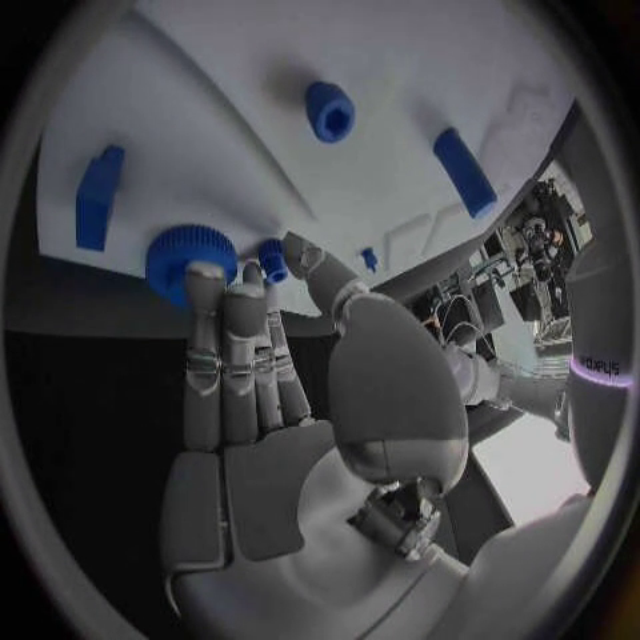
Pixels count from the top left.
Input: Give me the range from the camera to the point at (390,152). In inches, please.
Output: 2.7in.
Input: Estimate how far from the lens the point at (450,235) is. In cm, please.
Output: 21.0cm.
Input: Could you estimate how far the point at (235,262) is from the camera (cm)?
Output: 10.5cm.
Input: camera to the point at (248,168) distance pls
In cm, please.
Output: 6.6cm.
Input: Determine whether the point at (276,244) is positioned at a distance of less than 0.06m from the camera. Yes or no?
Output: No.
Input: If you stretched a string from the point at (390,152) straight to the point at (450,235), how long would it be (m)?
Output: 0.216m.
